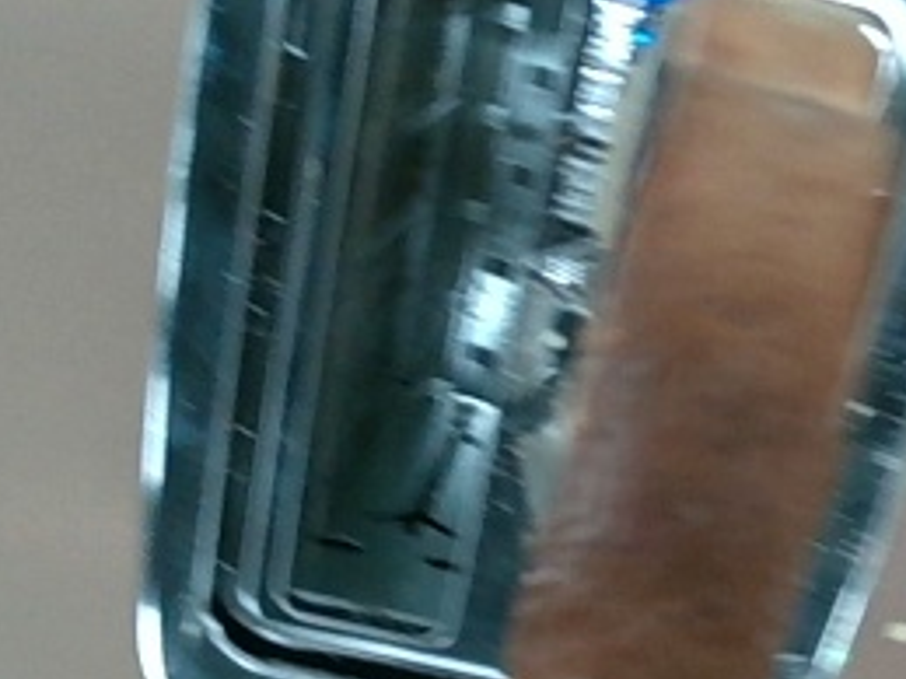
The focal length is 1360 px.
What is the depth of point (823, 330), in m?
0.09
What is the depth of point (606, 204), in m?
0.25
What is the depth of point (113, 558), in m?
0.48
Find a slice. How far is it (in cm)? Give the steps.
Pixel: (701, 593)
Edges: (546, 501), (806, 568)
Span in pixels = √((806 − 546)² + (568 − 501)²) = 268 px
Real span ≈ 1.8 cm
Depth = focal length × real span / span in pixels = 1360 × 1.8 / 268 = 9.1 cm
